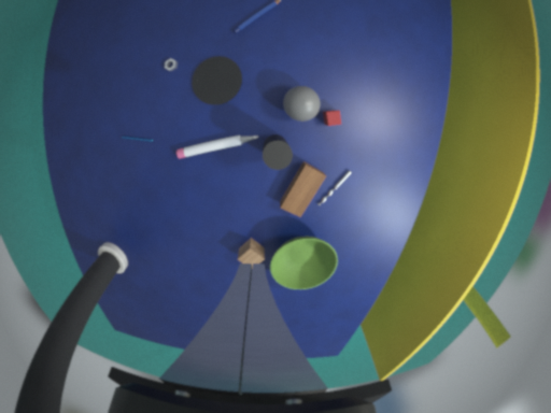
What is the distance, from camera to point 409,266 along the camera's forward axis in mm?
629

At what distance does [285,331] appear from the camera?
79mm

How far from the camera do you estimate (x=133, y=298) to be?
1.735 ft

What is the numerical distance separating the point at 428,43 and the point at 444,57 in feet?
0.167

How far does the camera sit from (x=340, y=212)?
0.422 meters

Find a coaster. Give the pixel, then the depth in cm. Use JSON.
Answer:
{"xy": [216, 81], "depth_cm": 30.5}

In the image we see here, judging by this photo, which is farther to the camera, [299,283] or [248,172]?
[299,283]

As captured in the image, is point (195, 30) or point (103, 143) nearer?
point (195, 30)

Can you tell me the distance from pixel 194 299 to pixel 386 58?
2.330ft

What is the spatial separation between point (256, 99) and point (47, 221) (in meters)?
2.595

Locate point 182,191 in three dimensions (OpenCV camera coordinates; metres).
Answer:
(-0.179, -0.028, 0.390)

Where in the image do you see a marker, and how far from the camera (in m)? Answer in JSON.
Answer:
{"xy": [213, 145], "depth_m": 0.340}

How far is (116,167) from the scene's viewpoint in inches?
14.12

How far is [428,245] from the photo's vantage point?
21.59 inches

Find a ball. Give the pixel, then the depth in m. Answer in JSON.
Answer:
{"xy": [301, 103], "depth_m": 0.281}

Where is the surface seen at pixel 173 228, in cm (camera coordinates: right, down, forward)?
(-21.7, 4.7, 42.4)

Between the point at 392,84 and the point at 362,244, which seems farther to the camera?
the point at 362,244

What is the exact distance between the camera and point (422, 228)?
0.590 metres

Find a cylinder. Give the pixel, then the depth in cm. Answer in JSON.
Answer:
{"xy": [277, 152], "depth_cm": 29.0}

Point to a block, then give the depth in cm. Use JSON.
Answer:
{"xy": [301, 189], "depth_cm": 37.1}

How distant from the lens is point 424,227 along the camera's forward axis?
580 millimetres

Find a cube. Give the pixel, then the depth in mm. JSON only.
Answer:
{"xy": [331, 117], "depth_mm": 320}

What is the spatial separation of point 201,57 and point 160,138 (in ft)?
0.528
